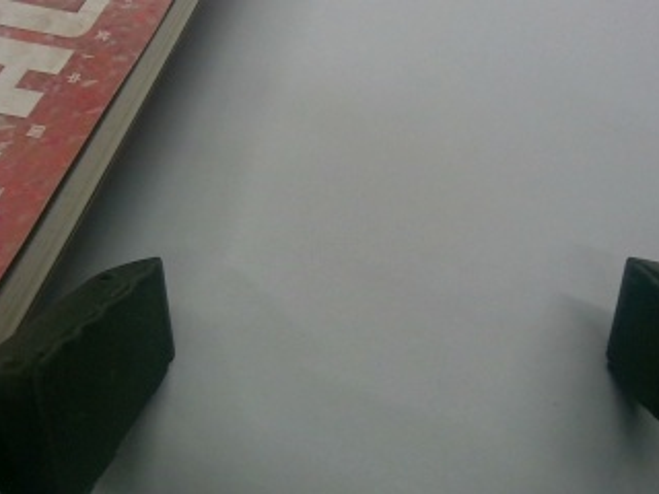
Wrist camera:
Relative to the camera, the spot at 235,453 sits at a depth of 8.7 centimetres.
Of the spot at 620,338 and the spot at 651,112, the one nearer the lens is the spot at 620,338.
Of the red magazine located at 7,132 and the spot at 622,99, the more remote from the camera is the spot at 622,99.
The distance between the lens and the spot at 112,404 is 6.8 centimetres.
